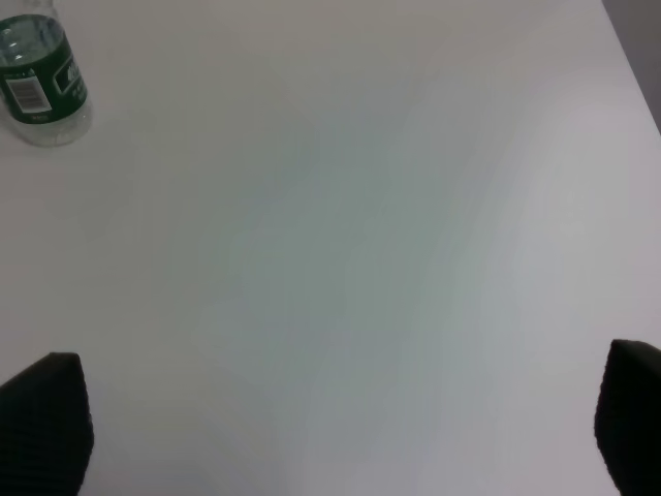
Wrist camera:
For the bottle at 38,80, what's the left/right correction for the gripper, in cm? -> Left 16.7 centimetres
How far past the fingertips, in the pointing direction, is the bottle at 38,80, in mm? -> ~289 millimetres
